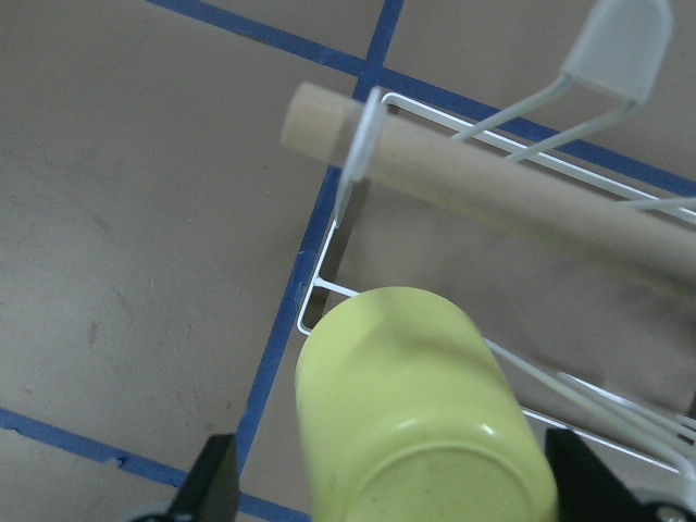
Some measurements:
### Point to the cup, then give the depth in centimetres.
x=419, y=424, 10.9 cm

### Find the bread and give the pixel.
This photo doesn't show any bread.

